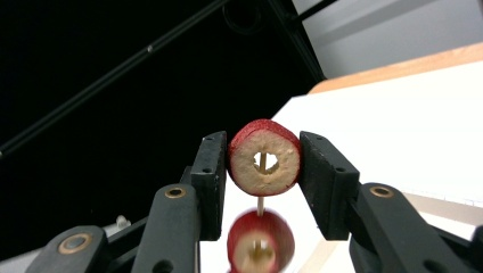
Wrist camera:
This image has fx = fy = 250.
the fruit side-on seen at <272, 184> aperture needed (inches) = 1.0
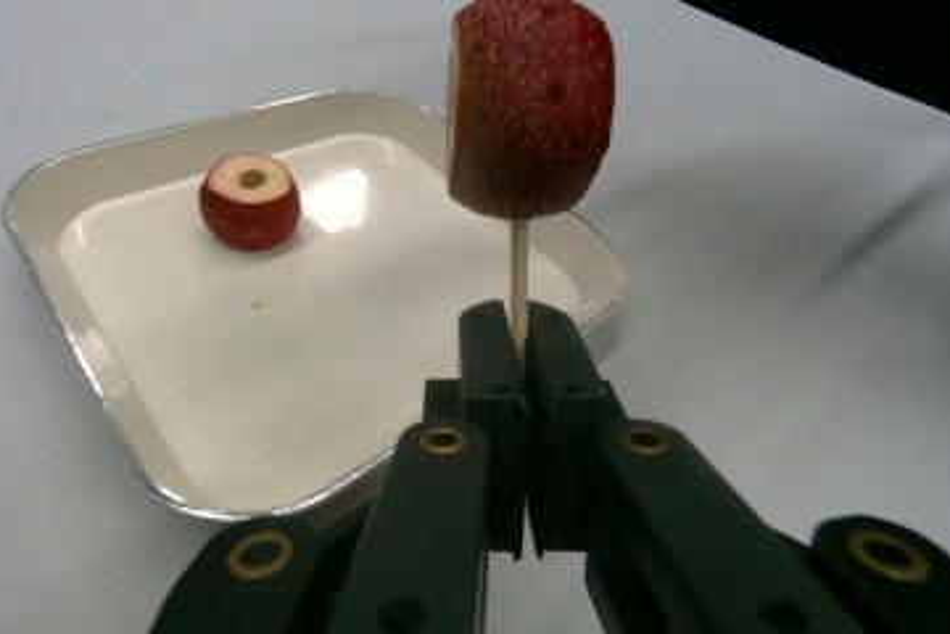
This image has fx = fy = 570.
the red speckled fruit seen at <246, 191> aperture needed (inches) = 1.2
